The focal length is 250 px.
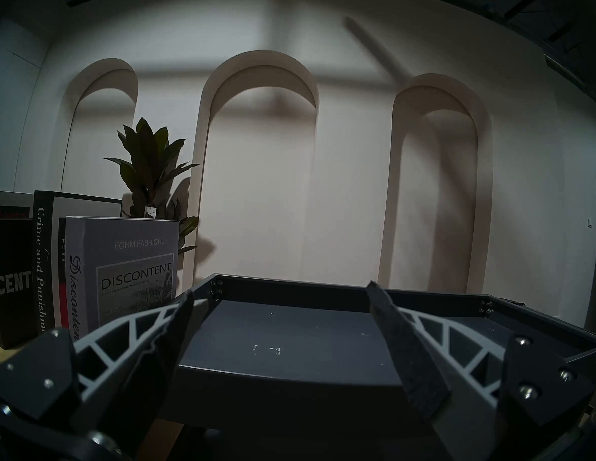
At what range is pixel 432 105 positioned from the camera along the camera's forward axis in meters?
1.79

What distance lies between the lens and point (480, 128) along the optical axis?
1.74m

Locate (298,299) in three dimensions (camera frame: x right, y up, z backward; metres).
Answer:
(0.003, -0.150, -0.526)

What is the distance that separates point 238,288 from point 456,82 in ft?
6.82

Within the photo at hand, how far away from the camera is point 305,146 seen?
1.77 m

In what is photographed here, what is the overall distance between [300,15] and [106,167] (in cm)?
186.1

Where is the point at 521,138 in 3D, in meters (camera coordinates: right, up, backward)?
(1.711, 0.712, -1.599)

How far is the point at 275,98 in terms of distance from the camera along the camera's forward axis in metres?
1.77

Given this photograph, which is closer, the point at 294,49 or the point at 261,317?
the point at 261,317

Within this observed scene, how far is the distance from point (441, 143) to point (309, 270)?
1386 mm

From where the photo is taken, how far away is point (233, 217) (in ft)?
5.81

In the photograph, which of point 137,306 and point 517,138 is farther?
point 517,138

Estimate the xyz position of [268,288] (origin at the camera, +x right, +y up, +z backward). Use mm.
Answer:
(-63, -126, -524)

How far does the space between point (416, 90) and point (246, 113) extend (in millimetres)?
1306

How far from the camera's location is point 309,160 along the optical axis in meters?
1.77

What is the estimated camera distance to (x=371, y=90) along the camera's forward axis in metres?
1.58

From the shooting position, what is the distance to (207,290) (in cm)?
44.8

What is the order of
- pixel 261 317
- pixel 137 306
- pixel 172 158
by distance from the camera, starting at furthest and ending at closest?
pixel 172 158
pixel 261 317
pixel 137 306

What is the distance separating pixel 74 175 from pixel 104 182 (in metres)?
0.34

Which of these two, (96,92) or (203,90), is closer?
(203,90)

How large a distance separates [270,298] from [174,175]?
1212 millimetres

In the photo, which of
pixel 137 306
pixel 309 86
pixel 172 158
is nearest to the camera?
pixel 137 306

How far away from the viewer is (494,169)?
1595mm
